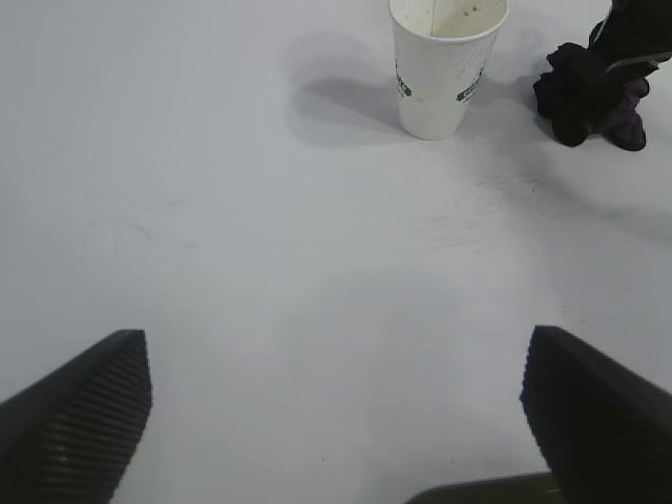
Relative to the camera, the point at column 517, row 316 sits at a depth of 15.5 inches.
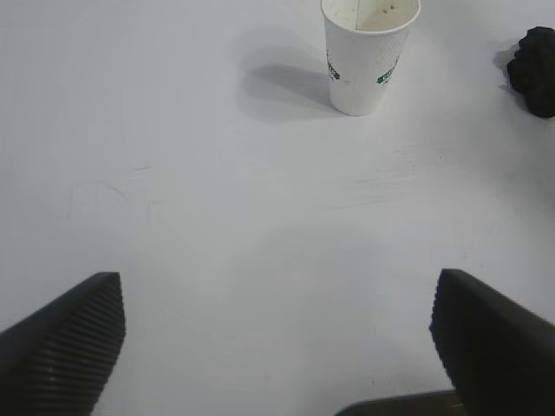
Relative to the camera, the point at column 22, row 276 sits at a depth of 15.6 inches.
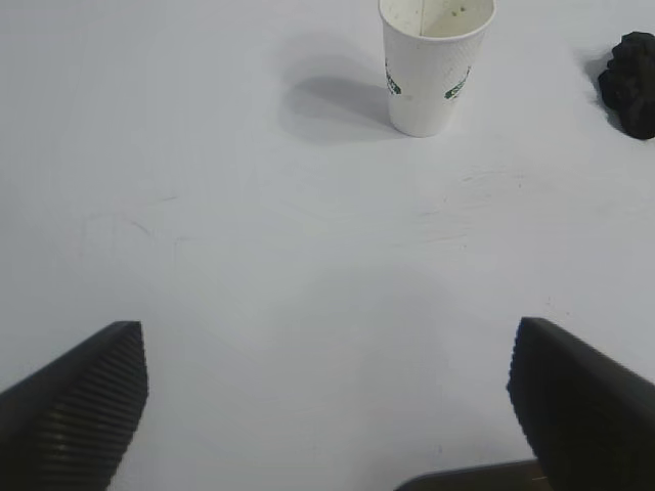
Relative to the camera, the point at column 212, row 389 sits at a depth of 14.5 inches.
